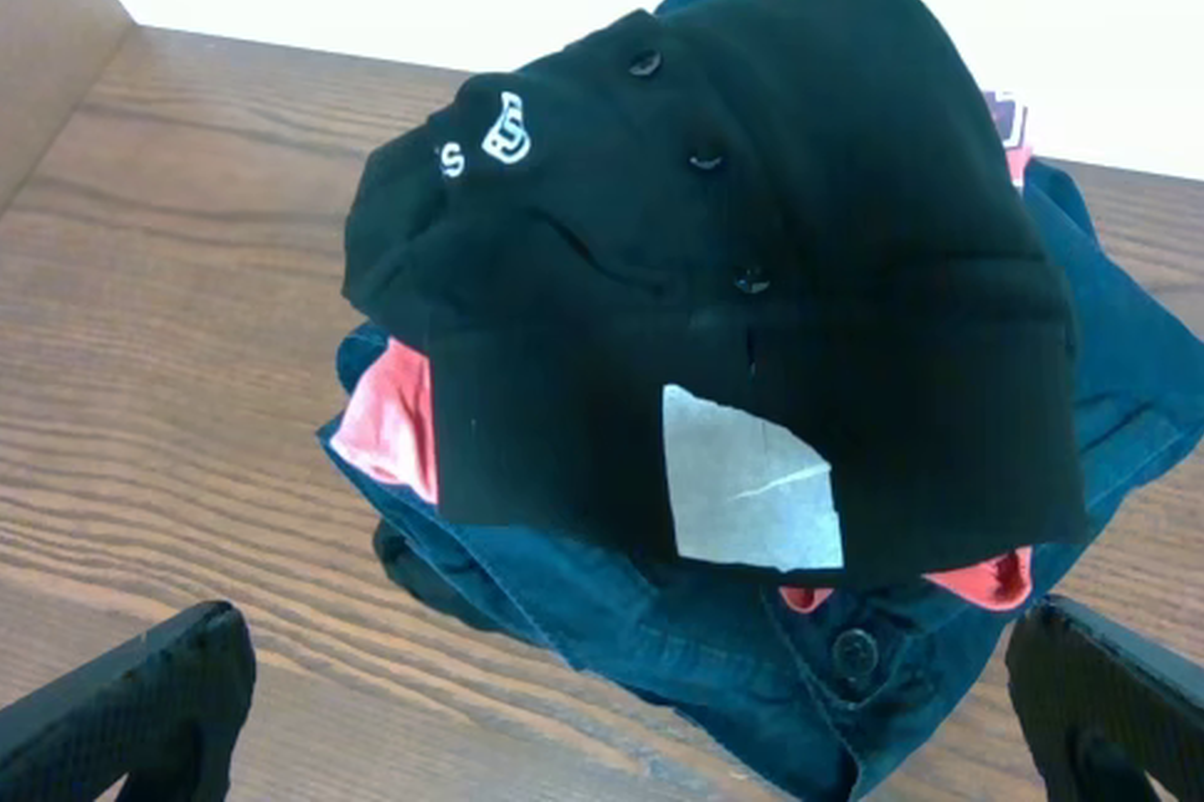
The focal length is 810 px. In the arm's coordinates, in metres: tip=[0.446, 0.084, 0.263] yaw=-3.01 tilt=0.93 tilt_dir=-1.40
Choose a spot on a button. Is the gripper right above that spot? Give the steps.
Button: at (857, 644)
Spot straight below the gripper: (665, 731)
Offset right in the picture: about 0.062 m
Offset up in the picture: about 0.021 m
Picture right, in the arm's axes = (cos(yaw), sin(yaw)) = (cos(-3.01), sin(-3.01)) = (-0.991, -0.131)
Picture up, in the arm's axes = (-sin(yaw), cos(yaw)) = (0.131, -0.991)
Move = offset right * picture right + offset up * picture up = 0.062 * (-0.991, -0.131) + 0.021 * (0.131, -0.991) = (-0.059, -0.029) m
Goal = tip + move = (0.446, 0.084) + (-0.059, -0.029) = (0.387, 0.055) m
Length of the move = sqrt((-0.059)^2 + (-0.029)^2) = 0.066 m
Lined up (within 0.02 m)? 0.066 >= 0.02, so no
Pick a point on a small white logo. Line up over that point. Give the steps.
Small white logo: at (510, 135)
Spot straight below the gripper: (665, 731)
Offset right in the picture: about -0.043 m
Offset up in the picture: about 0.161 m
Picture right, in the arm's axes = (cos(yaw), sin(yaw)) = (cos(-3.01), sin(-3.01)) = (-0.991, -0.131)
Picture up, in the arm's axes = (-sin(yaw), cos(yaw)) = (0.131, -0.991)
Move = offset right * picture right + offset up * picture up = -0.043 * (-0.991, -0.131) + 0.161 * (0.131, -0.991) = (0.064, -0.154) m
Goal = tip + move = (0.446, 0.084) + (0.064, -0.154) = (0.510, -0.070) m
Length of the move = sqrt(0.064^2 + (-0.154)^2) = 0.167 m
Lined up already (within 0.02 m)? 0.167 >= 0.02, so no
